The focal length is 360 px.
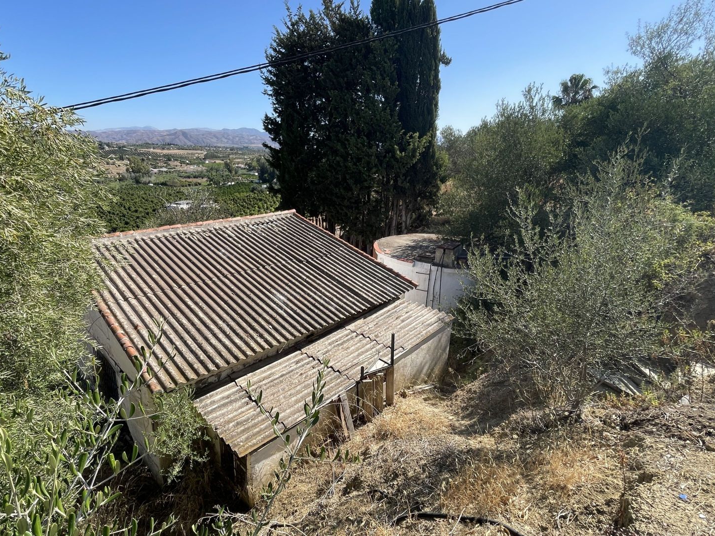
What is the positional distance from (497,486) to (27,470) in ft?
15.8

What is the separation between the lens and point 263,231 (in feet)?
36.3

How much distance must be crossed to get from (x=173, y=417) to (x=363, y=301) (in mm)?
5085

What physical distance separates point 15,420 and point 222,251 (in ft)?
22.1

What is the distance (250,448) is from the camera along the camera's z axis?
17.3 feet

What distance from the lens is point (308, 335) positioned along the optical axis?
25.3ft

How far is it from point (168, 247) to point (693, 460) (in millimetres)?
10212

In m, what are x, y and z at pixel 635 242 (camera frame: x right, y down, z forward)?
(3.58, -0.33, 4.99)

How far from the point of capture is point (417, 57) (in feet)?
58.1

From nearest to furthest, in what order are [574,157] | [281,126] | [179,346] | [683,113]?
[179,346] < [683,113] < [574,157] < [281,126]

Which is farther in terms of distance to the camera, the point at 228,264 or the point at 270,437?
the point at 228,264

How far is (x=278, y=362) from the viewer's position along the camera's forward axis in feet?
23.3

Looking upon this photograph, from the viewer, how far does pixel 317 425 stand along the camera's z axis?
24.0ft

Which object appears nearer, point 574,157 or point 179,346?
point 179,346

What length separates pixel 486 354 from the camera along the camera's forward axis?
35.9ft

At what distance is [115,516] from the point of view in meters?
4.98

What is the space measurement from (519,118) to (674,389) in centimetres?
1083

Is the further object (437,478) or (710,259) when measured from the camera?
(710,259)

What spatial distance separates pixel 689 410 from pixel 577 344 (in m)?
2.18

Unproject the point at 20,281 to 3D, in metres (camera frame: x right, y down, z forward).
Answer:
(-3.42, 0.14, 3.41)

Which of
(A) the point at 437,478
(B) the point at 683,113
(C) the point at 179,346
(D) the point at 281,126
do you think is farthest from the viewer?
(D) the point at 281,126

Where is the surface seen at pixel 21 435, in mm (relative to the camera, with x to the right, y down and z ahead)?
(-2977, 1486, 2976)

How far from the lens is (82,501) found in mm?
1496
